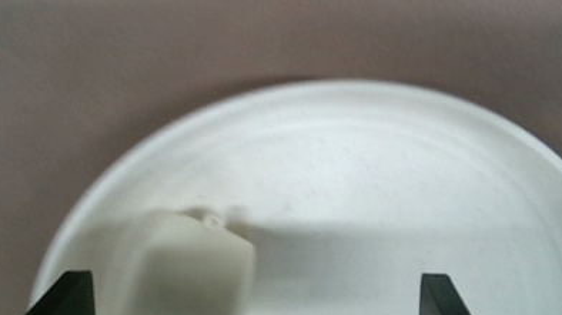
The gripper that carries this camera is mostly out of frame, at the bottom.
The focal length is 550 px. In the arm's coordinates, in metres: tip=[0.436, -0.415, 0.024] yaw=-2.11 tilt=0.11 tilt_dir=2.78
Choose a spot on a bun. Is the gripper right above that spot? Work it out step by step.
Bun: at (187, 284)
Where the gripper would land: (258, 283)
Offset right in the picture ~ -0.021 m
Offset up in the picture ~ 0.005 m
Picture right, in the arm's axes = (cos(yaw), sin(yaw)) = (cos(-2.11), sin(-2.11)) = (-0.513, -0.858)
Picture up, in the arm's axes = (-sin(yaw), cos(yaw)) = (0.858, -0.513)
Move = offset right * picture right + offset up * picture up = -0.021 * (-0.513, -0.858) + 0.005 * (0.858, -0.513) = (0.015, 0.015) m
New position = tip + move = (0.436, -0.415) + (0.015, 0.015) = (0.451, -0.400) m
Distance to move = sqrt(0.015**2 + 0.015**2) = 0.021 m
Lined up (within 0.02 m)? 0.021 >= 0.02, so no
